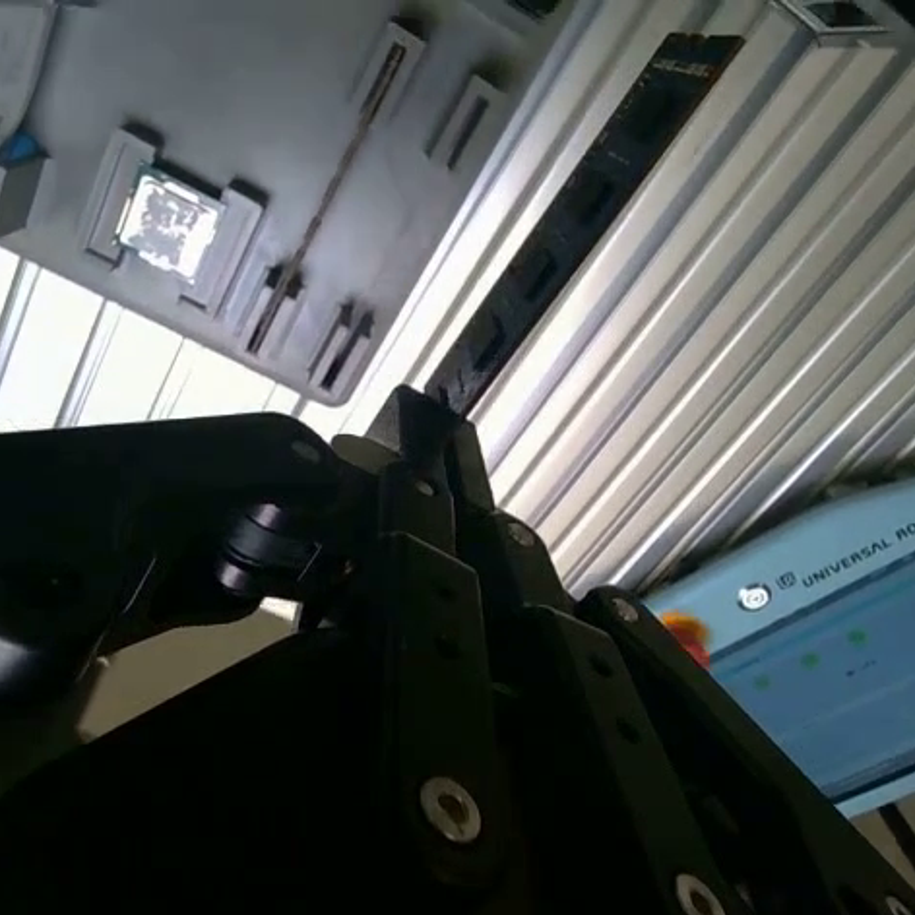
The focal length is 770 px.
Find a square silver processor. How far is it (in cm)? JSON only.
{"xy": [169, 223], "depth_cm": 31.4}
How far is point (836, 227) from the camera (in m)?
0.33
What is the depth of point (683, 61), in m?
0.14
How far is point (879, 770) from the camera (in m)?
0.46
